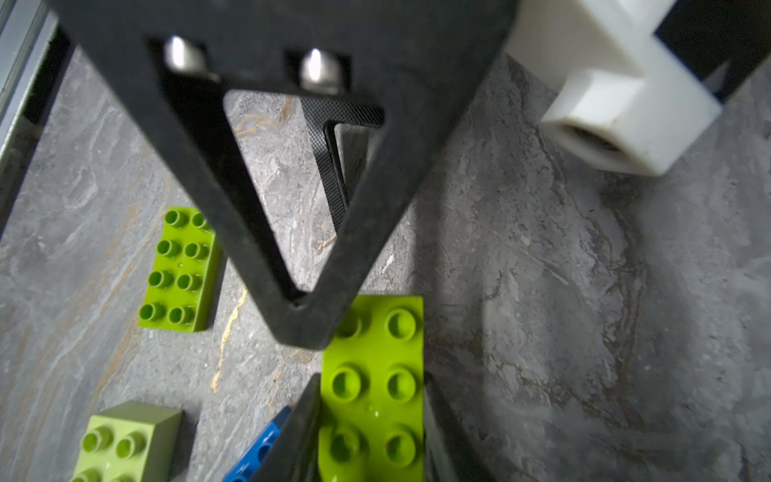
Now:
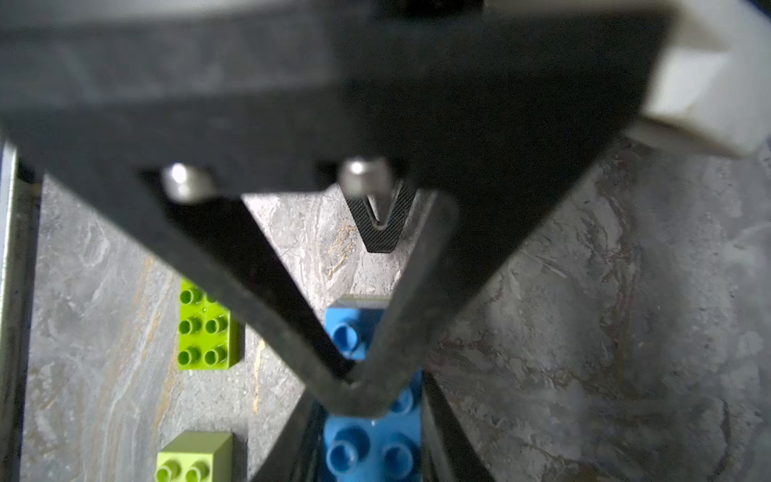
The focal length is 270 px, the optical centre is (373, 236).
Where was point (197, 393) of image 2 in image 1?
[153, 358]
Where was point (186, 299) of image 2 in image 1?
[163, 249]
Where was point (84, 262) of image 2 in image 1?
[66, 203]
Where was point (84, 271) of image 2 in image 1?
[64, 213]
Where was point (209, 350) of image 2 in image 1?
[176, 306]
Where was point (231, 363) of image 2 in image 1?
[198, 328]
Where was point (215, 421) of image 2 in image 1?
[166, 394]
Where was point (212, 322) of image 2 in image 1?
[186, 277]
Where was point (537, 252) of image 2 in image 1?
[539, 255]
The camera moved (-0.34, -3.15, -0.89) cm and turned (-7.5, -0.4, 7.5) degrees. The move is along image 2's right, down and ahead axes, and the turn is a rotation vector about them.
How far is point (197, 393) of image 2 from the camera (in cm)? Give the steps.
In image 1: (153, 358)
Lens distortion: small, but non-square pixels can throw off triangulation
Depth ≈ 16.5 cm
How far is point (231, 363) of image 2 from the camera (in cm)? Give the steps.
In image 1: (198, 328)
Lens distortion: small, but non-square pixels can throw off triangulation
Depth ≈ 15.9 cm
